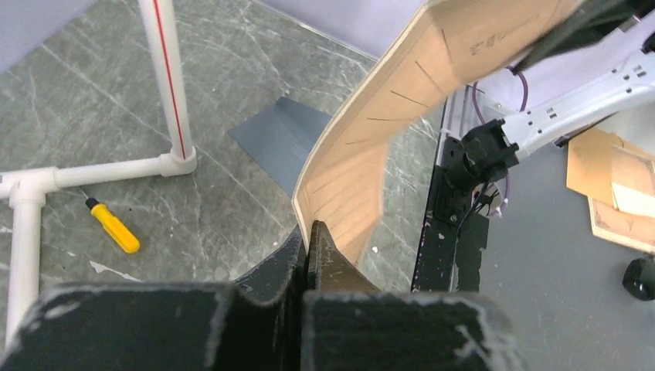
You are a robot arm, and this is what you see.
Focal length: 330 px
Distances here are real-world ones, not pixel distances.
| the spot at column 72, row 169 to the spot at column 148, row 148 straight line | 10.2cm. |
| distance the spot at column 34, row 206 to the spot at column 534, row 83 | 92.9cm. |
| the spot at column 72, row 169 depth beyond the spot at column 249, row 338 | 39.6cm. |
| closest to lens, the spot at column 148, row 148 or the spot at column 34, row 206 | The spot at column 34, row 206. |
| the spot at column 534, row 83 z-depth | 74.0cm. |
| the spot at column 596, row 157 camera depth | 78.7cm. |
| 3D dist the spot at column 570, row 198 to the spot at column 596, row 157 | 16.1cm. |
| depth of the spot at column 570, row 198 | 72.2cm. |
